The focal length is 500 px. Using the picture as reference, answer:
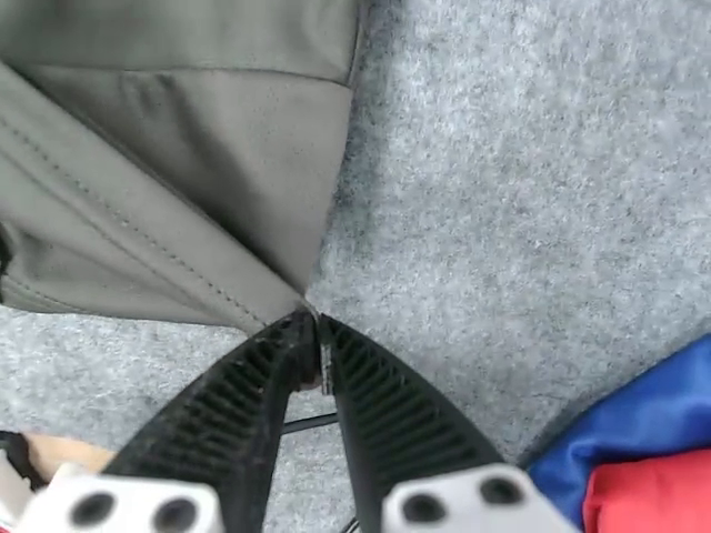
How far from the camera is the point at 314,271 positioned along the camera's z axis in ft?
0.587

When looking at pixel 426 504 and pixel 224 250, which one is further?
pixel 224 250

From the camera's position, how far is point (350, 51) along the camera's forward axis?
0.158 m

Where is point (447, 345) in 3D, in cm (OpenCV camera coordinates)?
(3.7, 3.3, 19.1)

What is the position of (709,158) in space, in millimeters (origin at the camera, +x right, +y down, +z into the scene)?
(125, -35, 175)

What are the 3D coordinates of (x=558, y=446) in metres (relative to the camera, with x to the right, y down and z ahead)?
(0.082, 0.074, 0.199)

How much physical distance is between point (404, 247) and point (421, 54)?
6.3 cm

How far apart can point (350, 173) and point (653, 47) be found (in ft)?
0.346

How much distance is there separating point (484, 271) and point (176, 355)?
117mm

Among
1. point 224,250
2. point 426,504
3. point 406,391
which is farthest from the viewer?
point 224,250

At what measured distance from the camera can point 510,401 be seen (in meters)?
0.200

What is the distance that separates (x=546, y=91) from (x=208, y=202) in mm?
115

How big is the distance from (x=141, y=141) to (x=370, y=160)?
0.236 ft

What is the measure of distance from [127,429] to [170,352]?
0.124 feet

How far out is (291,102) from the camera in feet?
0.529

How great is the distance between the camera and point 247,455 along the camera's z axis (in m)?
0.085

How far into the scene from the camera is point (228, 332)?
183mm

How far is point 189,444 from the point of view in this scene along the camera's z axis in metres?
0.083

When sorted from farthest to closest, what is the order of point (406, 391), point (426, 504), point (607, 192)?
point (607, 192) > point (406, 391) > point (426, 504)

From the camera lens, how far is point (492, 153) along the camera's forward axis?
0.556 feet

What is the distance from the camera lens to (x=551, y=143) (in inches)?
6.68

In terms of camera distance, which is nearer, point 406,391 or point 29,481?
point 406,391

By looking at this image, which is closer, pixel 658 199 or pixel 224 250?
pixel 224 250
